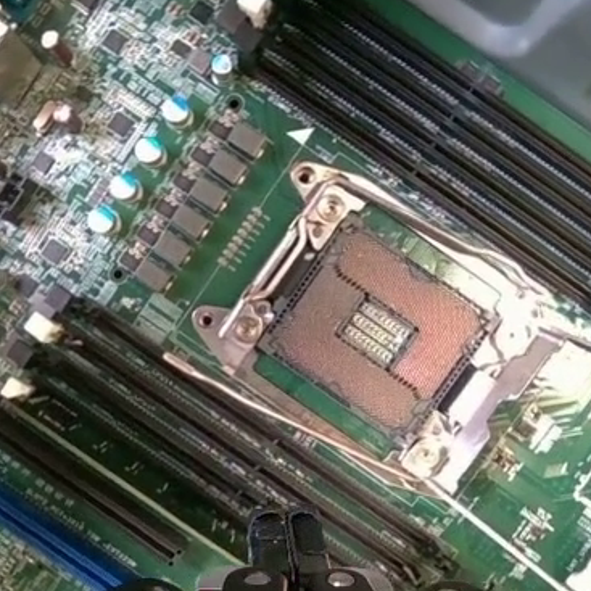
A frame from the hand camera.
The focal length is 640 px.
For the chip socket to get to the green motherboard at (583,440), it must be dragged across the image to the right.
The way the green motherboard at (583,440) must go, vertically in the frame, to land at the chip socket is up.
